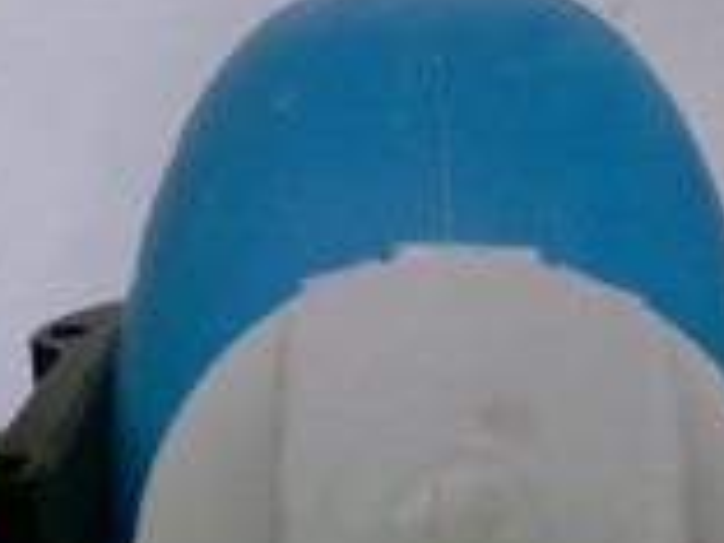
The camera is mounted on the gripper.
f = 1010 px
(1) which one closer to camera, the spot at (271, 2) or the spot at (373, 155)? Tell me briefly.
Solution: The spot at (373, 155) is in front.
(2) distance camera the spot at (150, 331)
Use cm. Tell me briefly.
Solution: Roughly 8.5 cm.
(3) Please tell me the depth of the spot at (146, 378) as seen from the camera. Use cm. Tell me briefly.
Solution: I'd estimate 8.3 cm.
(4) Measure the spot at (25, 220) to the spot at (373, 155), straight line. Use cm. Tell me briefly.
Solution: Approximately 38.5 cm.
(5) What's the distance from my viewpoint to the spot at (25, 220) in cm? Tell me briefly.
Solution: The spot at (25, 220) sits about 43.5 cm away.
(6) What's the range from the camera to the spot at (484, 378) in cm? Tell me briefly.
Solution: Its depth is about 6.1 cm.
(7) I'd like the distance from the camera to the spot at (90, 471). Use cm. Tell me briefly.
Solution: Around 8.4 cm.
